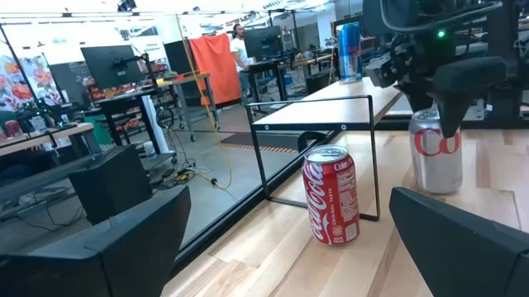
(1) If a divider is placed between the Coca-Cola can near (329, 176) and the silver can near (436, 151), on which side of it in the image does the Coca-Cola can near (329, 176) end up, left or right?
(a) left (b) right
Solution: a
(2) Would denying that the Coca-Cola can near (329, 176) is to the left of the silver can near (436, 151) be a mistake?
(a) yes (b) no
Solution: a
